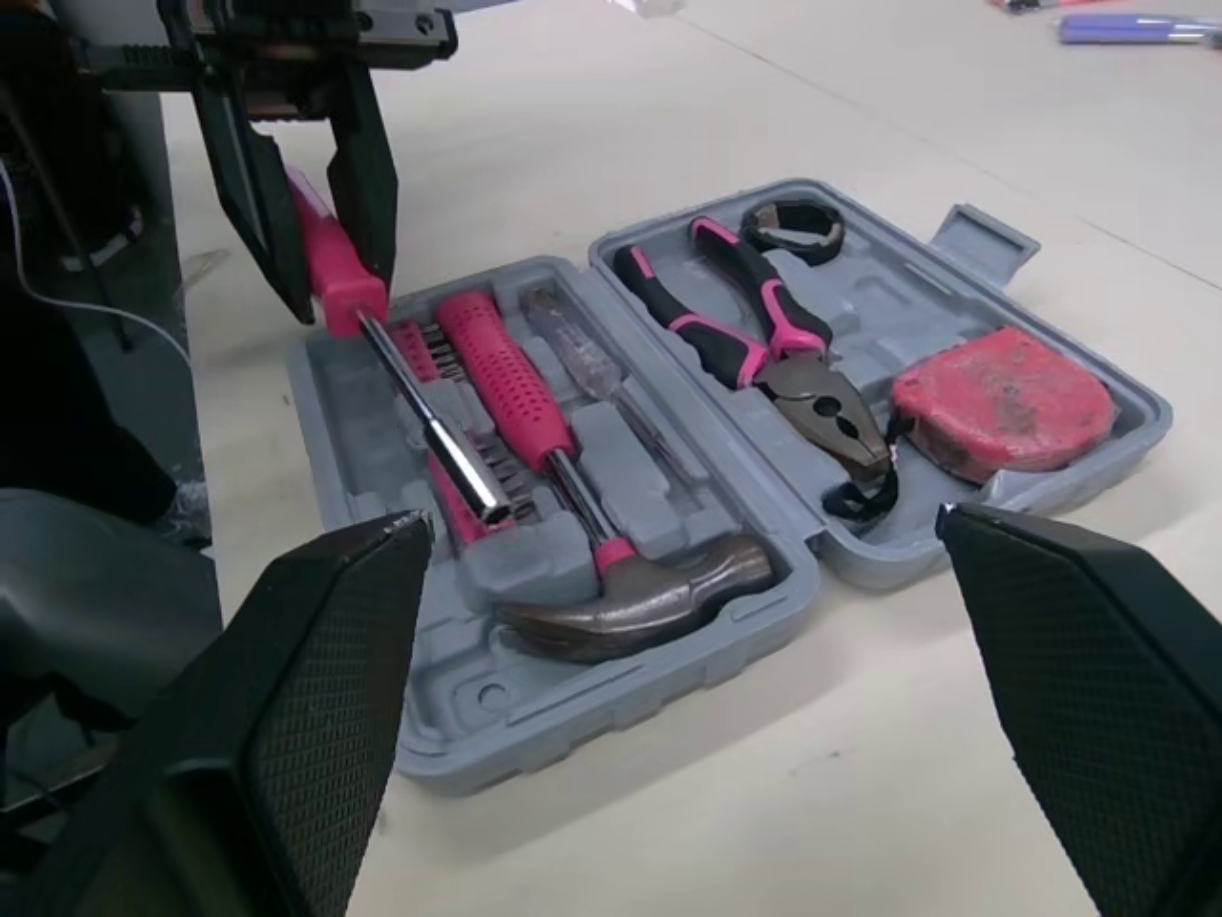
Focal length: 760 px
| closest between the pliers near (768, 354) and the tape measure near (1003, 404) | the tape measure |
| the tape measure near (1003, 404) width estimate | 62mm |
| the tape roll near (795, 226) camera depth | 349mm |
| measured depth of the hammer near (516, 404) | 260mm |
